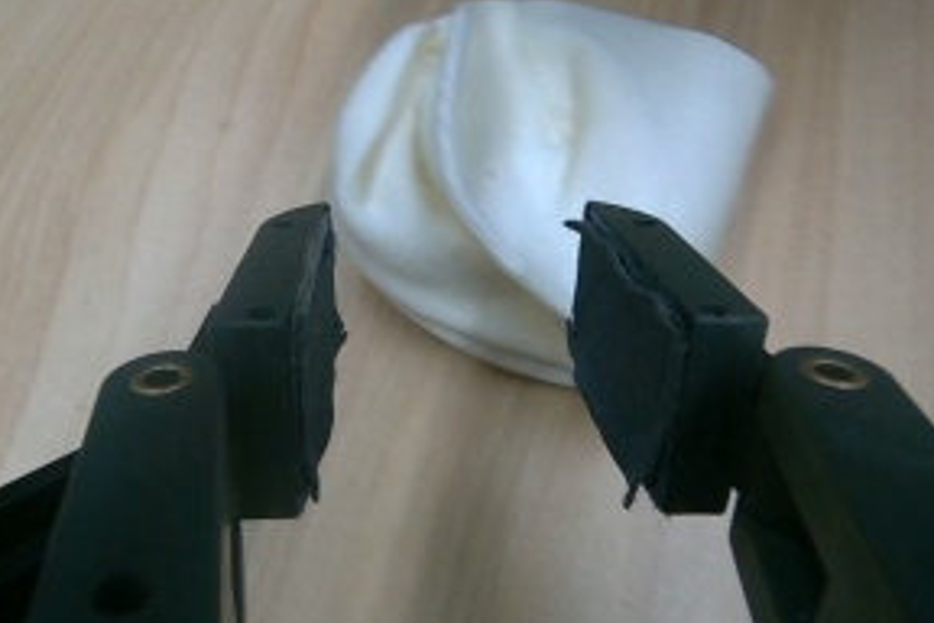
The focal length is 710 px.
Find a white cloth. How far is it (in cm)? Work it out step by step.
Pixel: (533, 108)
Opposite edges: (345, 114), (718, 238)
Size in the image = sqrt((718 - 345)^2 + (238 - 114)^2) = 393 px
Real size ≈ 7.8 cm
Distance = focal length * real size / size in the image = 710 * 7.8 / 393 = 14.1 cm
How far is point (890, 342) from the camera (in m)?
0.150
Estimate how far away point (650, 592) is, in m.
0.129
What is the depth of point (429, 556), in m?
0.134
